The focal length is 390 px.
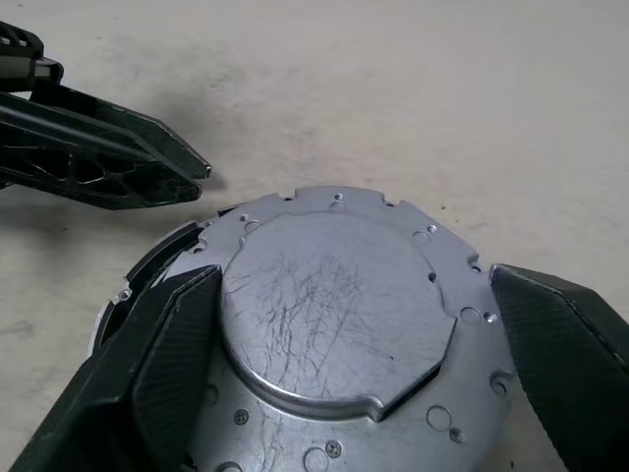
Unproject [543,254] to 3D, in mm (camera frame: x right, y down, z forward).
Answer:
(81, 5, 133)

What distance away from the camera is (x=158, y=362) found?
6.1 cm

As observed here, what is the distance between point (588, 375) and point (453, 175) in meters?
0.110

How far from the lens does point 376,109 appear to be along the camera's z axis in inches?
7.59

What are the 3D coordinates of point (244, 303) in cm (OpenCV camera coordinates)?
(-1.5, 1.5, 9.0)

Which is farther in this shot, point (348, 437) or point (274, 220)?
point (274, 220)

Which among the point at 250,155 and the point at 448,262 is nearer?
the point at 448,262

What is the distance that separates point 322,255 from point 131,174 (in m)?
0.061

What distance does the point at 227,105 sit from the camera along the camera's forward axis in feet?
0.646

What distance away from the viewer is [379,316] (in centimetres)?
8.6

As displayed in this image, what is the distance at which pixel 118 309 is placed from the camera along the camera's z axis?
10.4 cm

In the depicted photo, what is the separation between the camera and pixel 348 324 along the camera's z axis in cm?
8.5

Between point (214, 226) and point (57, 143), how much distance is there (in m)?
0.046

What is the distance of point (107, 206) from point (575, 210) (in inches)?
6.54

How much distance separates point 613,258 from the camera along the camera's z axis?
0.131 metres

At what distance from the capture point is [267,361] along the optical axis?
80 mm
